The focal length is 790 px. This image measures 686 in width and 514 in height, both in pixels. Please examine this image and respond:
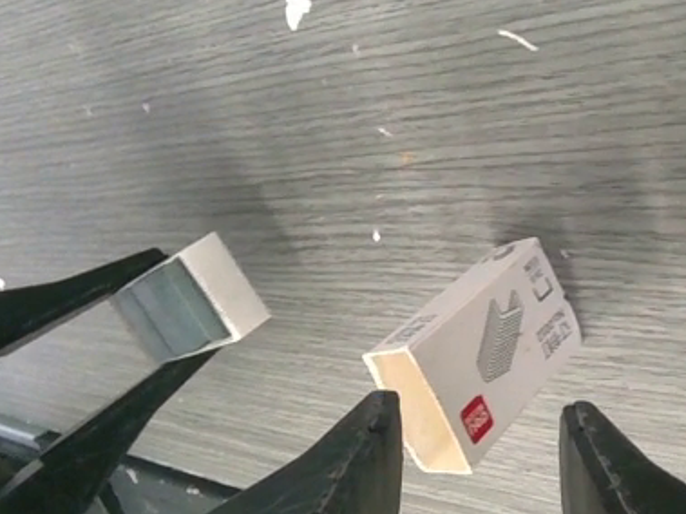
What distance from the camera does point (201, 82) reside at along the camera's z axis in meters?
0.249

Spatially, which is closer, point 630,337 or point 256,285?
point 630,337

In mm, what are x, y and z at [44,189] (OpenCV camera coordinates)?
(-118, -26, 347)

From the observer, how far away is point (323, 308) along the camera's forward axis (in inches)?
10.25

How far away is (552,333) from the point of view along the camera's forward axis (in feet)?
0.606

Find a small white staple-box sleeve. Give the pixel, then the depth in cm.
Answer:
(478, 352), 16.7 cm

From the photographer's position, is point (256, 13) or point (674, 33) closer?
point (674, 33)

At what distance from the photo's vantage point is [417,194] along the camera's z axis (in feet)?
0.689

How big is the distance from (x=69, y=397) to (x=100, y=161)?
0.183 meters

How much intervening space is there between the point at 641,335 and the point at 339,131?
0.320ft

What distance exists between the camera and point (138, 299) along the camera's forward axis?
9.84 inches

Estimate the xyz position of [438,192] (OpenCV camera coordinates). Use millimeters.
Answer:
(25, -17, 205)

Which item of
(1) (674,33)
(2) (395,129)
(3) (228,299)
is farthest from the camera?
(3) (228,299)

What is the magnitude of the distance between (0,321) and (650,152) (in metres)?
0.177

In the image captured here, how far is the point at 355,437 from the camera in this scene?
118 millimetres

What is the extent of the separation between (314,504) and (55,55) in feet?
0.801

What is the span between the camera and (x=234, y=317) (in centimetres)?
22.7

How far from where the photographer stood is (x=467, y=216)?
0.662 feet
